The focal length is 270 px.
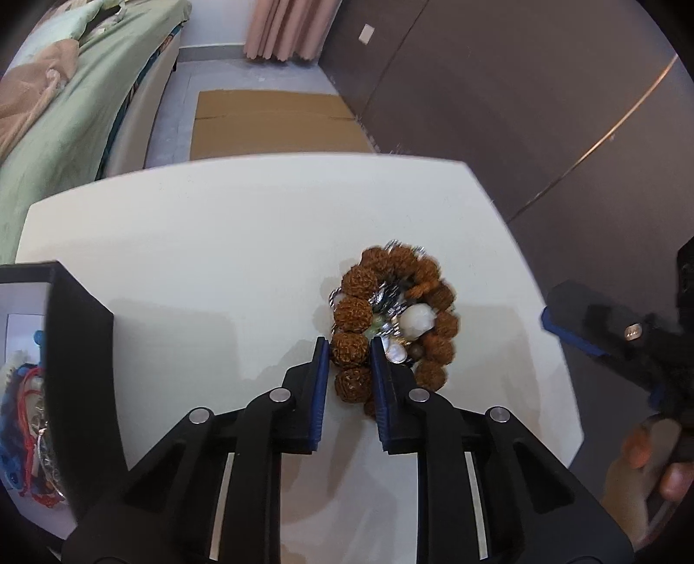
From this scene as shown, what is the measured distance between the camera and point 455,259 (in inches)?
8.07

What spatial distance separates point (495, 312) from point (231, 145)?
2.947 feet

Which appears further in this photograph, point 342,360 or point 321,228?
point 321,228

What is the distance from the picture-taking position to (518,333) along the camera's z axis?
19.7 centimetres

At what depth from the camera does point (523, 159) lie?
0.50m

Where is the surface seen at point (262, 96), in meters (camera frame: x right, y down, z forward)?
(-0.376, -0.800, 0.939)

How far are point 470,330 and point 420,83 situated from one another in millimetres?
883

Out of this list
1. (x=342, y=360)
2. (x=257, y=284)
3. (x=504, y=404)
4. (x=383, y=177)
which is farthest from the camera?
(x=383, y=177)

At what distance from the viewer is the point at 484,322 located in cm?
18.8

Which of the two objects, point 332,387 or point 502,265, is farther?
point 502,265

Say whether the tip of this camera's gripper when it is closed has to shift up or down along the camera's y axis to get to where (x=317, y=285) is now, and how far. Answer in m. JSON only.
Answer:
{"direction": "up", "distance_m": 0.030}

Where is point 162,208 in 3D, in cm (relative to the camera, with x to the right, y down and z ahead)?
(-11.6, -4.4, 13.4)

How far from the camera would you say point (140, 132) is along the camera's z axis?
0.43 m

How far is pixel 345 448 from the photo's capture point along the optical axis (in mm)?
118

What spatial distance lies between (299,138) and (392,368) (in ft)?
3.21

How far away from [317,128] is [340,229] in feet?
3.15

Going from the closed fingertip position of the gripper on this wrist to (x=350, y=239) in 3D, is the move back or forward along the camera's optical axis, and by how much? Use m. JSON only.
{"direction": "forward", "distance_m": 0.045}

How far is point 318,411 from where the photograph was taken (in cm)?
7.6

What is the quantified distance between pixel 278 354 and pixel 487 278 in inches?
7.12

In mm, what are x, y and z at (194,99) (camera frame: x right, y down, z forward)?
(-653, -763, 806)

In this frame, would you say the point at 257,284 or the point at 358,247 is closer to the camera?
the point at 257,284

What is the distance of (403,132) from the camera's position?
83.9 centimetres

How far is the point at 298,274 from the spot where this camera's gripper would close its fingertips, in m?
0.05

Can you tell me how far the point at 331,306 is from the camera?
0.491ft

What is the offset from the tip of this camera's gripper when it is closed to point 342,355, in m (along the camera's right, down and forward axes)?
(-0.002, 0.001, -0.011)

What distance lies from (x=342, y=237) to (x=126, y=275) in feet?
0.45

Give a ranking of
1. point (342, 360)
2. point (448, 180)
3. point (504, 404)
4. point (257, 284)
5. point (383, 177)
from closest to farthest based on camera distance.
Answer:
point (342, 360) < point (257, 284) < point (504, 404) < point (383, 177) < point (448, 180)
